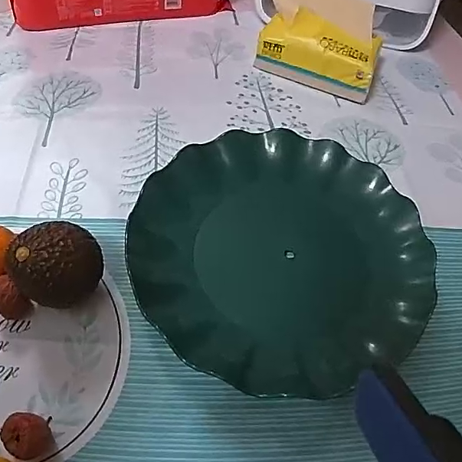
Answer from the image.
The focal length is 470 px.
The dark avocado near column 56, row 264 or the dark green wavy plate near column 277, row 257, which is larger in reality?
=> The dark green wavy plate.
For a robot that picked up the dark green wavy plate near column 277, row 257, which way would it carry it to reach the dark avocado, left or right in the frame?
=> Left.
